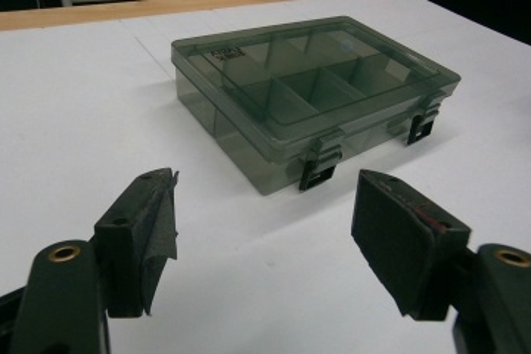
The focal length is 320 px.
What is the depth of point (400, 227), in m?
0.077
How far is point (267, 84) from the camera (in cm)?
23.2
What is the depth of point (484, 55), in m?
0.442
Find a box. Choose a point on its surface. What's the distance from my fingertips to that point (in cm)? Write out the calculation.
Where the fingertips would meet: at (260, 198), depth: about 11.4 cm
Box: at (294, 106), depth: about 21.8 cm
Forward = object depth - fingertip depth = 21.8 - 11.4 = 10.4 cm
Right of the fingertips: about 3.2 cm
Down from the fingertips: about -5.5 cm
Distance = sqrt(forward^2 + right^2 + down^2) = sqrt(10.4^2 + 3.2^2 + (-5.5)^2) = 12.2 cm
